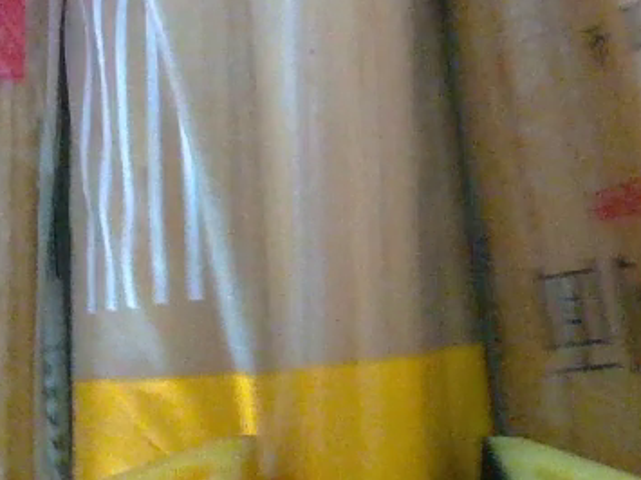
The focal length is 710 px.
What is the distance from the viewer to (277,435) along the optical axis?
8.4 cm

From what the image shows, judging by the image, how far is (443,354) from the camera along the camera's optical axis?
8.7 centimetres

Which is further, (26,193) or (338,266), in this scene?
(26,193)

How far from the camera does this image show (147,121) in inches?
3.93

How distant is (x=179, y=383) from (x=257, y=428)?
14 millimetres

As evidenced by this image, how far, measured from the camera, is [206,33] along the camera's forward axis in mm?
94

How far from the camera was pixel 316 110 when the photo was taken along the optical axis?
8.5 cm

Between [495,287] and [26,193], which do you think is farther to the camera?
[26,193]

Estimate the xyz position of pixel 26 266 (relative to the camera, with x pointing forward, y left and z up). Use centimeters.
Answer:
(11.7, 4.7, -0.4)

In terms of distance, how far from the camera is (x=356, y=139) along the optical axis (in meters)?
0.08

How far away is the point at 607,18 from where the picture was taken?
87 millimetres

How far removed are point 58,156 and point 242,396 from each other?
0.176 feet

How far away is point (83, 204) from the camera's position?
107mm

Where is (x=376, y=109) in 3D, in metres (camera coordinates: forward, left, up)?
(0.085, -0.007, 0.016)

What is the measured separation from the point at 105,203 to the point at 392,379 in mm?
49

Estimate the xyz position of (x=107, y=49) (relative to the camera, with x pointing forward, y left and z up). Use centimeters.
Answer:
(10.4, 3.1, 2.8)

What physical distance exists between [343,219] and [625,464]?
0.05 m

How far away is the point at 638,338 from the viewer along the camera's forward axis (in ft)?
0.28

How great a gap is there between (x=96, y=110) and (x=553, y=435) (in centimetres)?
7.8

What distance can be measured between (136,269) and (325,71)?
3.9cm

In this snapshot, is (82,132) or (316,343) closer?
(316,343)
